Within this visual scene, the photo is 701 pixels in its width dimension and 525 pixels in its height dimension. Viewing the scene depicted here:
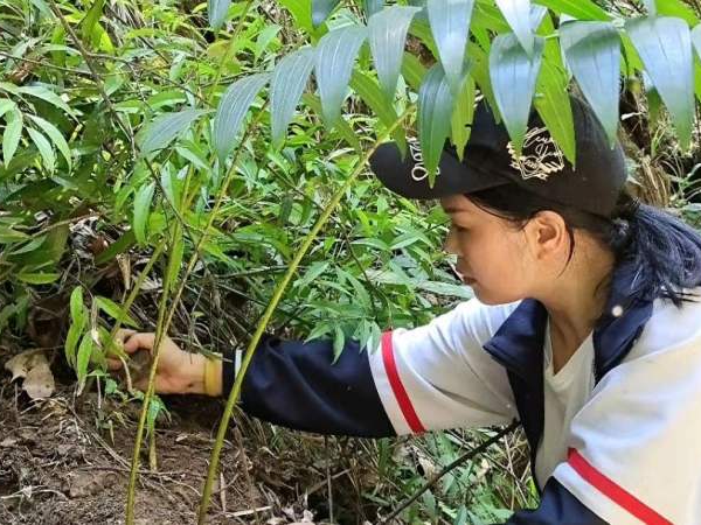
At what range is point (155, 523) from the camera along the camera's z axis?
4.04 feet

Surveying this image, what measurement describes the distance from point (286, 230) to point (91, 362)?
1.12 feet

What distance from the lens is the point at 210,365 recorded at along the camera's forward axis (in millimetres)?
1373

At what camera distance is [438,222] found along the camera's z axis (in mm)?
1494

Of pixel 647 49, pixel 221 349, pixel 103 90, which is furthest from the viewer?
pixel 221 349

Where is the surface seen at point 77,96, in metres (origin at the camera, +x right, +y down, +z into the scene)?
(-0.37, -0.22, 1.21)

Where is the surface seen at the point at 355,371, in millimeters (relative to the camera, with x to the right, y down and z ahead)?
(9, 177, 1444)

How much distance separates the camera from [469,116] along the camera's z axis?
2.89ft

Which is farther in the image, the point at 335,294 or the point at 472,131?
the point at 335,294

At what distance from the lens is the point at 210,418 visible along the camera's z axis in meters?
1.51

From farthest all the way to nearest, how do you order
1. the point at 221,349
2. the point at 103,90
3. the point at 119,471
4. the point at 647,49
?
the point at 221,349, the point at 119,471, the point at 103,90, the point at 647,49

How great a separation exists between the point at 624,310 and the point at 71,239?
797mm

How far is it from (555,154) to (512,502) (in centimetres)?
100

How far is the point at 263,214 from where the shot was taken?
1362 millimetres

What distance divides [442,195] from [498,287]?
5.8 inches

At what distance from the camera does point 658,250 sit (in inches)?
45.0

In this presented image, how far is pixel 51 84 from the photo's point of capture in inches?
46.0

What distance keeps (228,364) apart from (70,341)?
37 cm

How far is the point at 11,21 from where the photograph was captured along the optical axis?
4.65 feet

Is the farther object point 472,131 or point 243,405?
point 243,405

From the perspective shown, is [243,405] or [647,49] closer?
[647,49]

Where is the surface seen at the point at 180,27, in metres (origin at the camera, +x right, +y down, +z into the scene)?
(-0.35, -0.48, 1.84)

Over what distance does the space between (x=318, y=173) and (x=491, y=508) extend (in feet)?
2.36
